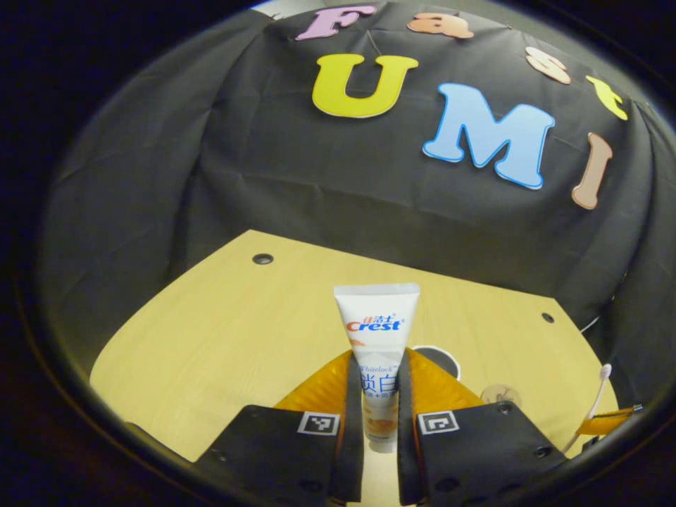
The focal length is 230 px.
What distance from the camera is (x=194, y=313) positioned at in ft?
1.21

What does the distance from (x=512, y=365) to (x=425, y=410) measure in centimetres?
44.9

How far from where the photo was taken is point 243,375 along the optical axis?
0.27 m

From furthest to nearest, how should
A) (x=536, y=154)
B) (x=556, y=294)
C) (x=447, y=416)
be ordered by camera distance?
1. (x=556, y=294)
2. (x=536, y=154)
3. (x=447, y=416)

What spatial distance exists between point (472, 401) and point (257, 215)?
32.04 inches

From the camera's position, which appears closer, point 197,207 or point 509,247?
point 509,247

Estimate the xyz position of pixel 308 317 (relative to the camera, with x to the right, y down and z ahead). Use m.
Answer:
(-0.062, 0.141, 0.426)

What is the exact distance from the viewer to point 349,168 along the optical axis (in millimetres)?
632

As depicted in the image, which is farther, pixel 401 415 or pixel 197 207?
pixel 197 207

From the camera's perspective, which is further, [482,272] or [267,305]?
[482,272]

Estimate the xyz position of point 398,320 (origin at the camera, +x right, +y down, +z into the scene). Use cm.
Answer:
(2.7, 3.5, 9.7)

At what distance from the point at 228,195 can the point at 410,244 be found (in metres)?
0.69

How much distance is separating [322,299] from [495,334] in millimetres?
425

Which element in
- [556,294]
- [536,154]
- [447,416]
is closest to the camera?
[447,416]

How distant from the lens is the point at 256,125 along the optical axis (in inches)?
25.09

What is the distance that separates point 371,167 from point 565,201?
68.6 centimetres

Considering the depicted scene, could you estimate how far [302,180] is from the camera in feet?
2.24

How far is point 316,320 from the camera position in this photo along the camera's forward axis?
41.9 centimetres

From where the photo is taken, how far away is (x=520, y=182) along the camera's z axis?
483 millimetres

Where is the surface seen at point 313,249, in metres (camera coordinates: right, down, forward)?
(-0.084, -0.015, 0.749)

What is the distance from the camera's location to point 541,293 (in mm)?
586

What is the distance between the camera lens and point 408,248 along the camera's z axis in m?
0.68

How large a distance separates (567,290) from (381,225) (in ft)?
2.74
